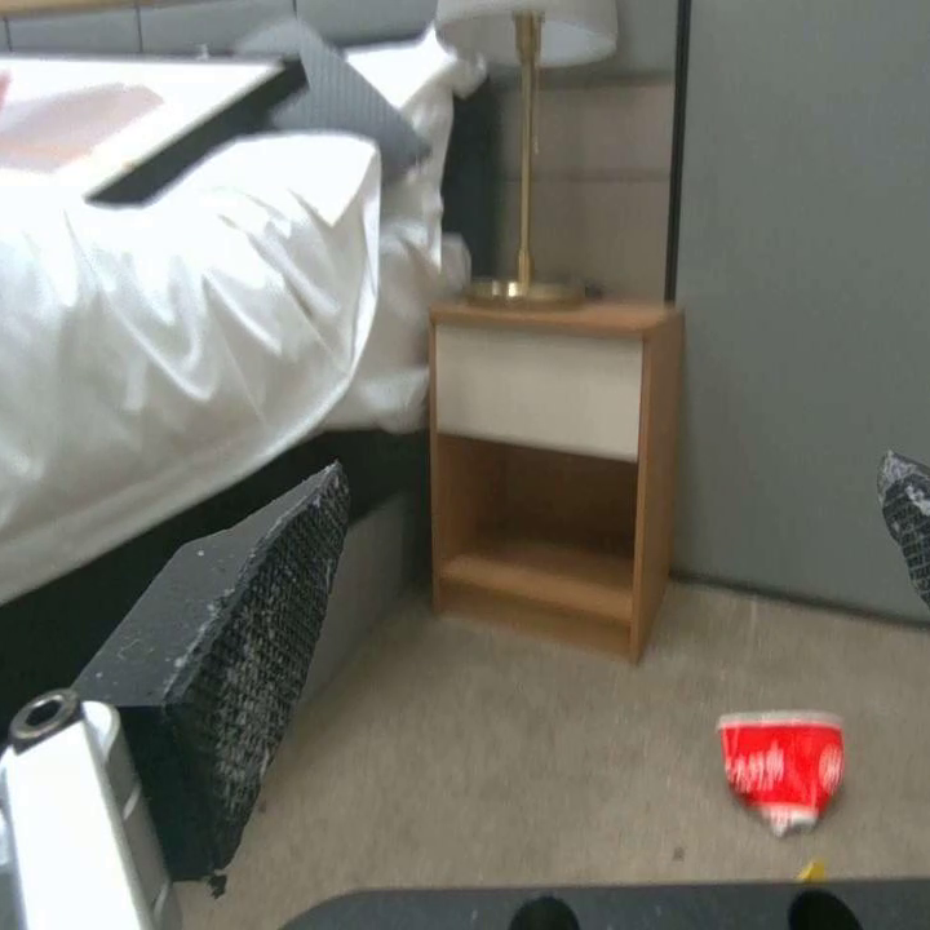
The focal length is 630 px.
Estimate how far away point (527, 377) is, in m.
0.987
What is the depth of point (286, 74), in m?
0.802
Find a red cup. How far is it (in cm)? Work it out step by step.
Pixel: (783, 769)
Opposite edges: (726, 776), (844, 769)
Size in the image = √((844 − 726)² + (776 − 769)²) = 118 px
Real size ≈ 15.4 cm
Distance from the camera = focal length × real size / size in the image = 630 × 15.4 / 118 = 82.2 cm
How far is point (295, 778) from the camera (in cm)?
82.2
